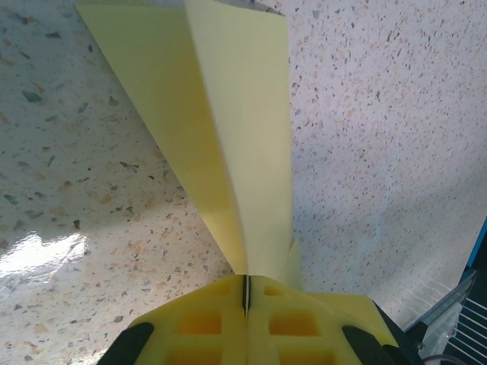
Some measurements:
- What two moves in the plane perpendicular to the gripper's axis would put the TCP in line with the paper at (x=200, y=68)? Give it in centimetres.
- left: 1.7 centimetres and up: 6.2 centimetres
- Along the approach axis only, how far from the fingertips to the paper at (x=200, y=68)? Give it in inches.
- approximately 1.6 inches
